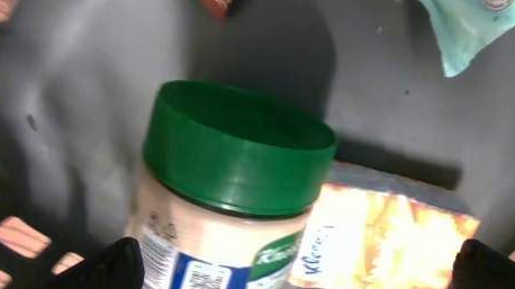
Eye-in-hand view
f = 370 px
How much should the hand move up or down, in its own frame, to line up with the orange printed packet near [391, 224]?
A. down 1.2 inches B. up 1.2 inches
A.
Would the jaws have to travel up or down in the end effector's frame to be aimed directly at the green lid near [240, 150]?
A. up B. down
A.
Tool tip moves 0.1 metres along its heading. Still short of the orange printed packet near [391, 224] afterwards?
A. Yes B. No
B.
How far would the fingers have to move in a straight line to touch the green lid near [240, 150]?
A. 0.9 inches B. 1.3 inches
B.
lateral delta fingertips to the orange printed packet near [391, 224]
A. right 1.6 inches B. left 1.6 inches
A.
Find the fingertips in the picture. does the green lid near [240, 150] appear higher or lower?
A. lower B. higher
B.
